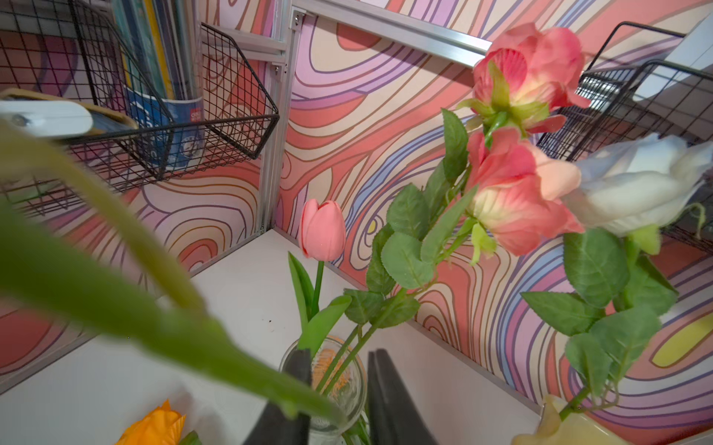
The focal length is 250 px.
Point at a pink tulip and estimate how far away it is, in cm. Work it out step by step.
Position in the image: (322, 231)
Edges: (319, 261), (326, 201)
Span in the image = √((326 − 319)² + (261 − 201)²) = 60 px
Actual span ≈ 4.5 cm
Depth = focal length × actual span ÷ span in the image = 250 × 4.5 ÷ 60 = 18.8 cm
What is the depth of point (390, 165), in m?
0.485
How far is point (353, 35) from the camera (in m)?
0.425
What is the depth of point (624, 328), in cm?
16.2
